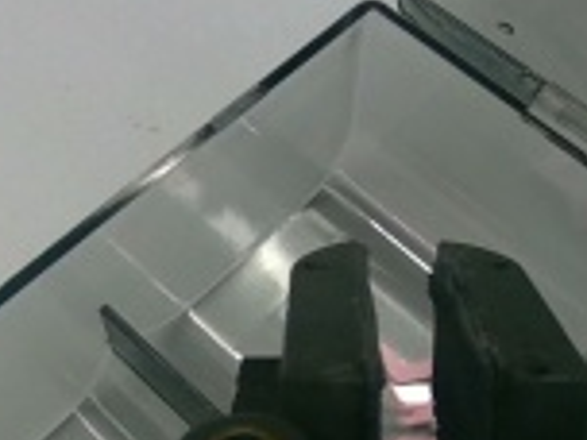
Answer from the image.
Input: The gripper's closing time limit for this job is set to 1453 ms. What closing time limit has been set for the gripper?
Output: 1453 ms
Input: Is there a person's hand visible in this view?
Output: No, none is visible.
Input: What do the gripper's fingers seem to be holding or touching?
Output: Possibly a small pink object.
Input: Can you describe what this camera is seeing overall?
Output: A clear plastic container with dark-looking edges sits on a pale surface, seen from above at an angle. Two dark gripper fingers reach in from the bottom of the view, and something small and pink shows between them.
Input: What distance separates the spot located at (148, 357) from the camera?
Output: 5.0 in
